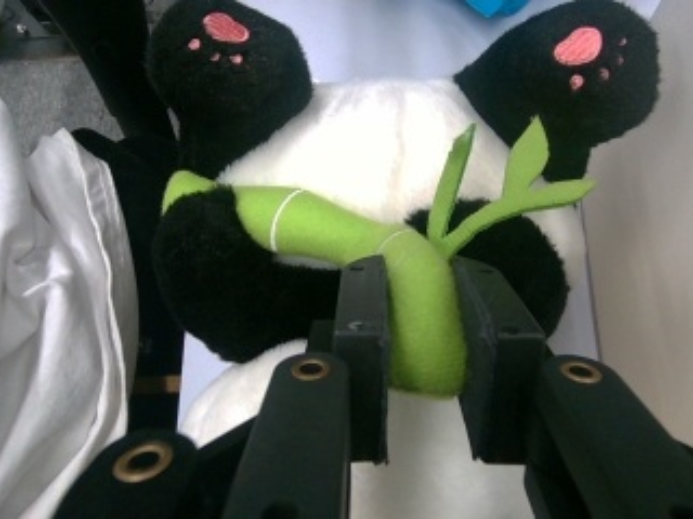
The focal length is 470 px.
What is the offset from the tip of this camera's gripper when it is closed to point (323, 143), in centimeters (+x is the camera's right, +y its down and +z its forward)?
(-2.2, -4.4, 4.0)

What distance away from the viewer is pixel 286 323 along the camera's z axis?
13.6 cm

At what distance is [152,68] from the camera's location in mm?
144

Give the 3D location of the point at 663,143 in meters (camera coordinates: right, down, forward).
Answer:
(0.115, -0.042, 0.164)

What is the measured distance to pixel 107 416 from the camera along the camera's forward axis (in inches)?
11.48

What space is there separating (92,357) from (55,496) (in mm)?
81

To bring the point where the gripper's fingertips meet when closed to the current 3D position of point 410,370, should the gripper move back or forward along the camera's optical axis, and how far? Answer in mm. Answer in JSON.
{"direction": "back", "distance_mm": 26}

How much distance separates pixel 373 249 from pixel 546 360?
0.050 m

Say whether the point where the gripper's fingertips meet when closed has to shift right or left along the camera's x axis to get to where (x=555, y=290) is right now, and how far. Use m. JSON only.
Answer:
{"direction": "right", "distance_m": 0.050}

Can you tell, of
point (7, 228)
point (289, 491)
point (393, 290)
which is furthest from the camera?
point (7, 228)

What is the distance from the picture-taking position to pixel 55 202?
316 mm

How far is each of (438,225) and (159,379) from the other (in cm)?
28.5

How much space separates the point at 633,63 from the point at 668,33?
5.2cm

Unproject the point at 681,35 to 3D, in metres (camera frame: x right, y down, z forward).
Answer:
(0.114, -0.076, 0.153)

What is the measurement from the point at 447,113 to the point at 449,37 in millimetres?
177

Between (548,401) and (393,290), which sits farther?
(393,290)

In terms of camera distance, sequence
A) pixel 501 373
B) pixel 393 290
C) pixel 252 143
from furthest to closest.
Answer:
1. pixel 252 143
2. pixel 393 290
3. pixel 501 373

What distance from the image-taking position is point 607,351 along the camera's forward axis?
213 mm

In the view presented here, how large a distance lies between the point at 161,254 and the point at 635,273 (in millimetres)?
178

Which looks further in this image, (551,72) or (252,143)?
(252,143)

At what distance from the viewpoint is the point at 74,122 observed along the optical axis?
1.154 meters

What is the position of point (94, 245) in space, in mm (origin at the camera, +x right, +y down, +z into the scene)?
(-163, -9, 313)

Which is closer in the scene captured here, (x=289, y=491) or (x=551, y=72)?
(x=289, y=491)

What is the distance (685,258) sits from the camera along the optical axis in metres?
0.152

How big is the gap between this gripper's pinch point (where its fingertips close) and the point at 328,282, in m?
0.033

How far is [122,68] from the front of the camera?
0.448 m

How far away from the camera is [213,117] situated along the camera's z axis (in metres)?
0.145
